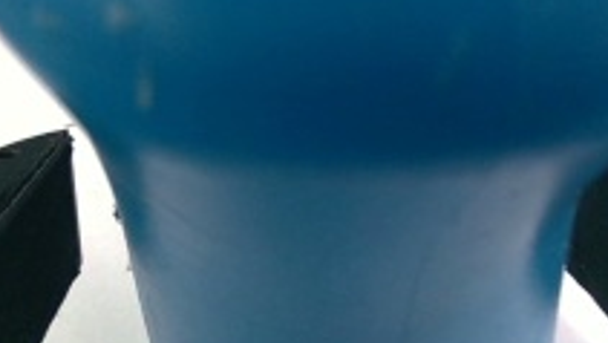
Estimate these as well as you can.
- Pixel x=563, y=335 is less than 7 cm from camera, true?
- no
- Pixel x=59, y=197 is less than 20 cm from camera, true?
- yes
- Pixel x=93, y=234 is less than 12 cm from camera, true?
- no
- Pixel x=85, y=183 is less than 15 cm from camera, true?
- no
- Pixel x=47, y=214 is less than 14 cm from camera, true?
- yes
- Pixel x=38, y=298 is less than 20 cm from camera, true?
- yes
